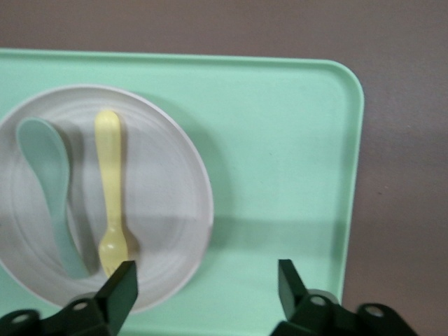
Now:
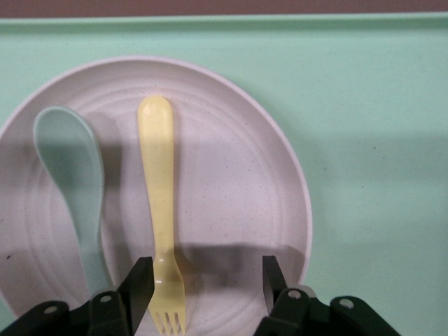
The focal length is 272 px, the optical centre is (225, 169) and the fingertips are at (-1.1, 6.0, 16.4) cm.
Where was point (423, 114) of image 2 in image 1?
[304, 130]
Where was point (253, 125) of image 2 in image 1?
[177, 136]
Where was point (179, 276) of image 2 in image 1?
[124, 241]
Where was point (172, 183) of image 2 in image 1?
[119, 174]
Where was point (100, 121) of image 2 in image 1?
[67, 126]
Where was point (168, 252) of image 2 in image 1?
[116, 224]
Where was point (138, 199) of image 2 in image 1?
[95, 184]
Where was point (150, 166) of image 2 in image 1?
[103, 162]
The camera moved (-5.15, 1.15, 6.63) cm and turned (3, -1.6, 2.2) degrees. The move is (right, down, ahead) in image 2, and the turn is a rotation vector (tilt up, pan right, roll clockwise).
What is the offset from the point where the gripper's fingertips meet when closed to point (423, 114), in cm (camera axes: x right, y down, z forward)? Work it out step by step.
Same point in image 1: (304, 130)
Lens distortion: small
Without the rotation = (304, 130) rotated by (-3, 1.6, -2.2) degrees = (310, 141)
Disparity in x = 310 - 423 = -113 px
Pixels from centre = 310 - 225 = 85 px
Depth = (focal length * move right - pixels from centre * move ahead) / disparity = (272 * (-5.15) - 85 * 6.63) / (-113) = (-1400.8 - 563.55) / (-113) = -1964.35 / (-113) = 17.4 cm
Right of the camera = (x - centre x) * depth / focal length = (423 - 225) * 17.4 / 272 = 12.7 cm
Down from the camera = (y - centre y) * depth / focal length = (114 - 169) * 17.4 / 272 = -3.5 cm
From the fingertips = (right, down, depth) - fingertips = (12.7, -3.5, 17.4) - (-1.1, 6.0, 16.4) = (13.8, -9.5, 1.0) cm
Is that point where the fingertips would close? no
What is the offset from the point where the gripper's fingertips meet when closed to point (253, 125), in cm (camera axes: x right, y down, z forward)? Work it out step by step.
Same point in image 1: (177, 136)
Lens distortion: small
Without the rotation = (177, 136) rotated by (-3, 1.6, -2.2) degrees = (184, 152)
Disparity in x = 184 - 253 = -69 px
Pixels from centre = 184 - 225 = -41 px
Depth = (focal length * move right - pixels from centre * move ahead) / disparity = (272 * (-5.15) - (-41) * 6.63) / (-69) = (-1400.8 - (-271.83)) / (-69) = -1128.97 / (-69) = 16.4 cm
Right of the camera = (x - centre x) * depth / focal length = (253 - 225) * 16.4 / 272 = 1.7 cm
Down from the camera = (y - centre y) * depth / focal length = (125 - 169) * 16.4 / 272 = -2.7 cm
From the fingertips = (right, down, depth) - fingertips = (1.7, -2.7, 16.4) - (-1.1, 6.0, 16.4) = (2.8, -8.7, 0.0) cm
Is that point where the fingertips would close? no
